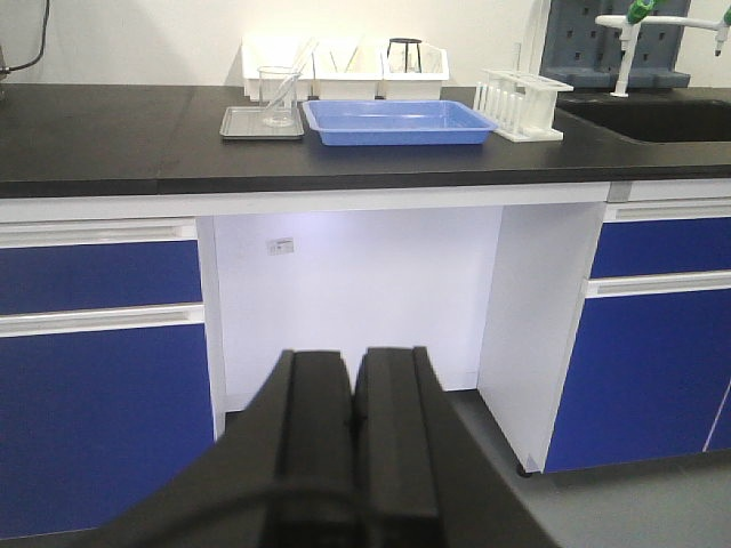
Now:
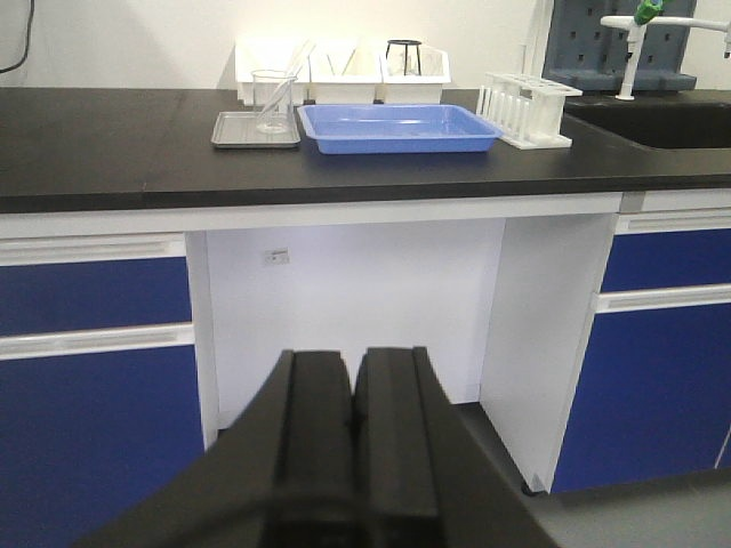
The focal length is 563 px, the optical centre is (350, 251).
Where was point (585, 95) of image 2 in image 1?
[581, 92]
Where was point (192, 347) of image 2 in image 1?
[202, 326]
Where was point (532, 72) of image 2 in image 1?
[530, 70]
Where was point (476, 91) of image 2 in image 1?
[474, 88]
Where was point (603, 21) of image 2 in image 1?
[598, 20]
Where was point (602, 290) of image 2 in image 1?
[592, 276]
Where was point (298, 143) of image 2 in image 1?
[302, 135]
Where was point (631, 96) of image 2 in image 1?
[625, 93]
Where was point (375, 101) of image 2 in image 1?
[376, 96]
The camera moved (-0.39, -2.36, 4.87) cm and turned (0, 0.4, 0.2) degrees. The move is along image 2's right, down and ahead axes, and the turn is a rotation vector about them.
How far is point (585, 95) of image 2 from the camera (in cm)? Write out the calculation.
Same point in image 1: (581, 92)
Lens distortion: small
Corrected for the turn = (581, 92) rotated by (0, -0.4, -0.2) degrees = (576, 92)
Disparity in x = 576 - 585 = -9 px, too small to triangulate
Depth by eye ≈ 145.2 cm
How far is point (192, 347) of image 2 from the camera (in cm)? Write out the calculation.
Same point in image 1: (202, 326)
Lens distortion: small
Corrected for the turn = (202, 326) rotated by (0, -0.4, -0.2) degrees = (198, 327)
Disparity in y = 327 - 347 = -20 px
Pixels from centre = 327 - 251 = 76 px
Depth = (focal length * move down - pixels from centre * move ahead) / disparity = (563 * (-2.36) - 76 * 4.87) / (-20) = (-1328.68 - 370.12) / (-20) = -1698.8 / (-20) = 84.9 cm
